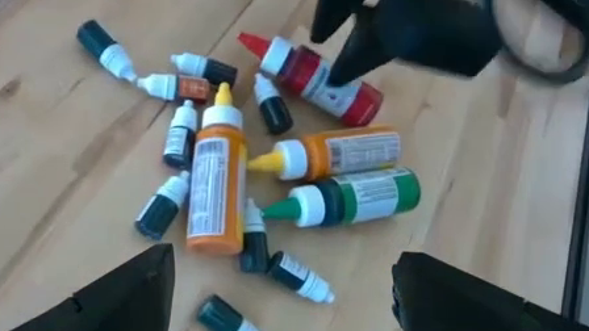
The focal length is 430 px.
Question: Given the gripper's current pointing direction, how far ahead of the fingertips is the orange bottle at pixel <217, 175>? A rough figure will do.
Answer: about 146mm

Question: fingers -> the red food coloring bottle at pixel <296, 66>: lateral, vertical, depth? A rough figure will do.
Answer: 22mm to the right, 35mm up, 215mm forward

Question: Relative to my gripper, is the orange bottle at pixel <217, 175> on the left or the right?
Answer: left

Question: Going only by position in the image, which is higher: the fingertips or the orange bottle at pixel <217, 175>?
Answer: the orange bottle at pixel <217, 175>

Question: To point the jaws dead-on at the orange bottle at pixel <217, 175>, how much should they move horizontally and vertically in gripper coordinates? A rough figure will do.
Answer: 30mm to the left, 23mm down

